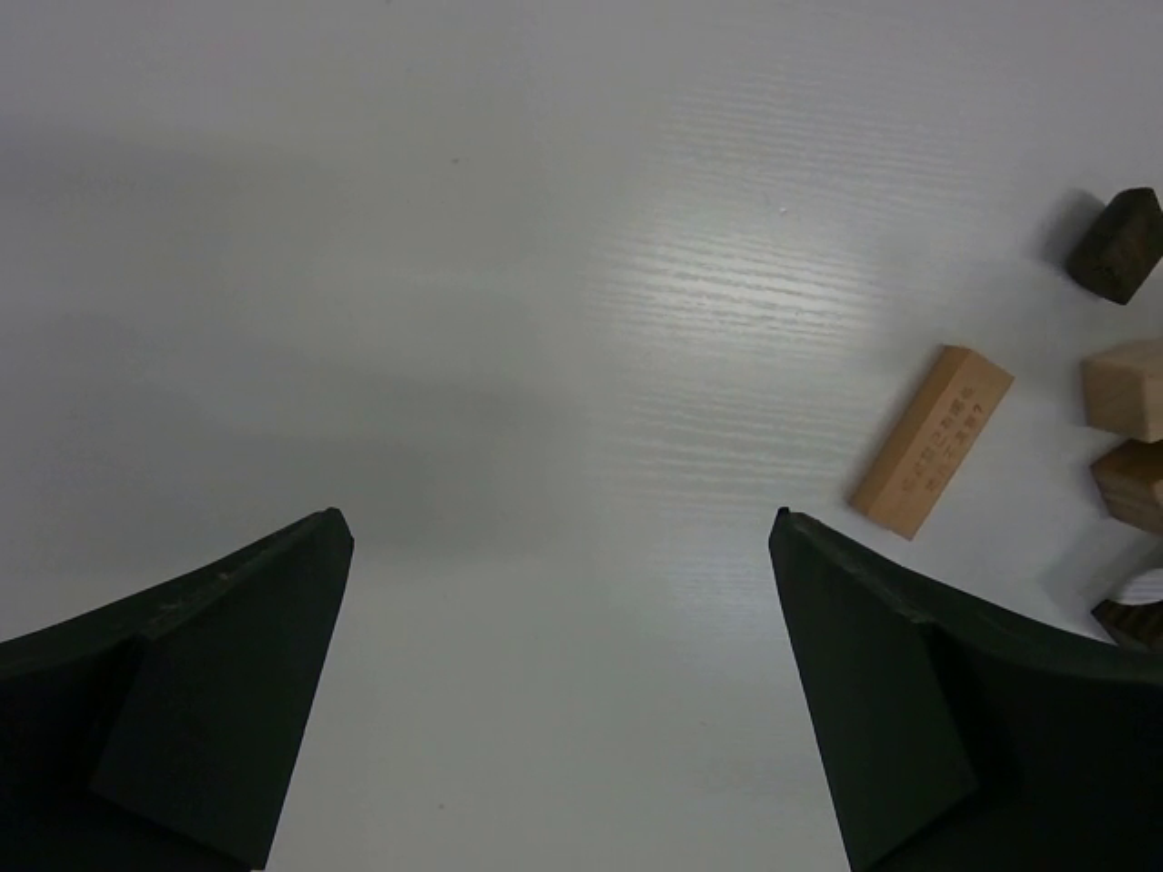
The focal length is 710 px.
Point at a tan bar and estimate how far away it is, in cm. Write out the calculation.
Location: (931, 442)
Opposite edges: (875, 524), (982, 355)
Size in the image = √((982 - 875)² + (524 - 355)²) = 200 px
Real size ≈ 7.5 cm
Distance from the camera = focal length × real size / size in the image = 710 × 7.5 / 200 = 26.6 cm
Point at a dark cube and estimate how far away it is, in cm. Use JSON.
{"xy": [1114, 244], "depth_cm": 25.9}
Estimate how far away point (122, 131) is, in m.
0.225
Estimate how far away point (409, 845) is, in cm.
29.9
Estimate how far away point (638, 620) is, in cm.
28.8
